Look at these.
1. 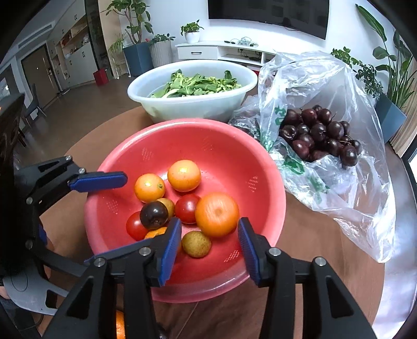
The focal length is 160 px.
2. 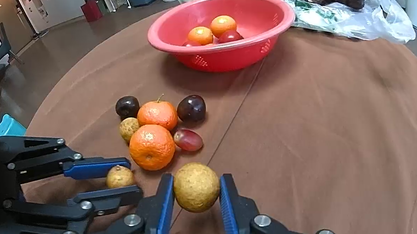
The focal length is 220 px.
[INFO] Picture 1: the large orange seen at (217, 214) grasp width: 4 centimetres
